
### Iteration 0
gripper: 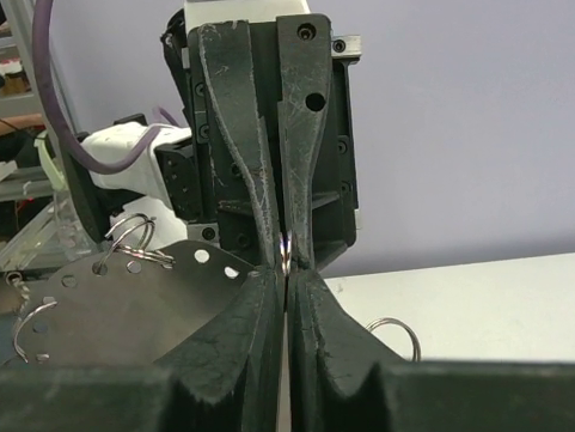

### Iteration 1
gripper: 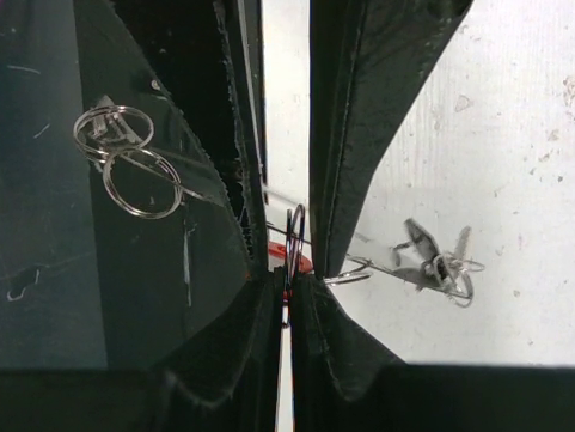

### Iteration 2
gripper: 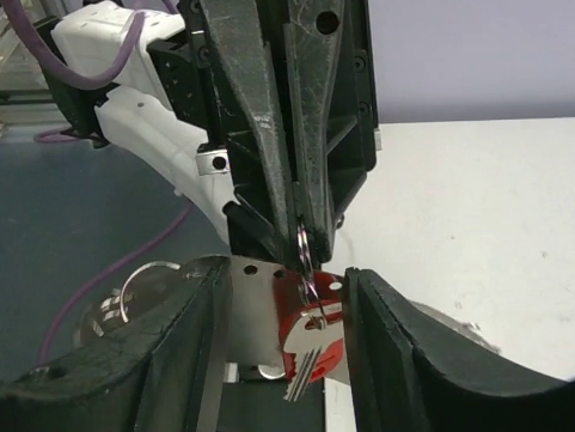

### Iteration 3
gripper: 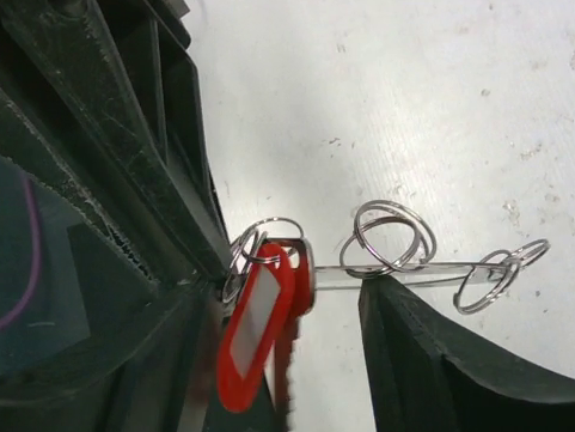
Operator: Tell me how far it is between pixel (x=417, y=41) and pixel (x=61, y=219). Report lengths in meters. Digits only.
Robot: 0.345
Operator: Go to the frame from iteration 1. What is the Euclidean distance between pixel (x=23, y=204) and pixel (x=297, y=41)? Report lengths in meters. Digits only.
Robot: 0.242
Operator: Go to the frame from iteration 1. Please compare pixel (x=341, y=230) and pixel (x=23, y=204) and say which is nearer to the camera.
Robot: pixel (x=341, y=230)
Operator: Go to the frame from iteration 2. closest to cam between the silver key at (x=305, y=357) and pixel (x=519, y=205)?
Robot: silver key at (x=305, y=357)
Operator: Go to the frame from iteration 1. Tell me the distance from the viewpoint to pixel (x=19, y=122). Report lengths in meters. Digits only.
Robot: 0.390
